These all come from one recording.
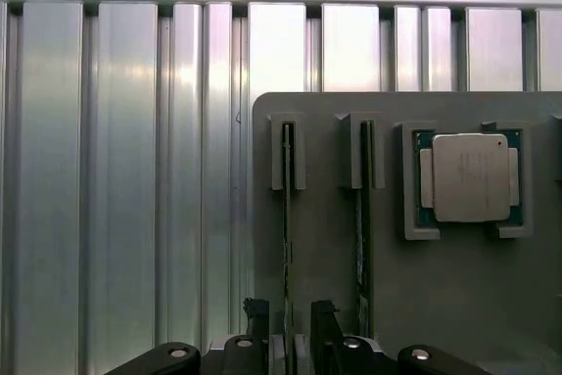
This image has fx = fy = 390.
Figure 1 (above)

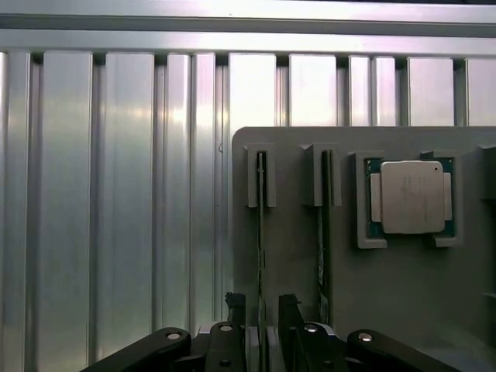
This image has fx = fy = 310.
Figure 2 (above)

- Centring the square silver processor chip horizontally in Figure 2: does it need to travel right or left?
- left
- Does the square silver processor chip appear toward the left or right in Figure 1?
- right
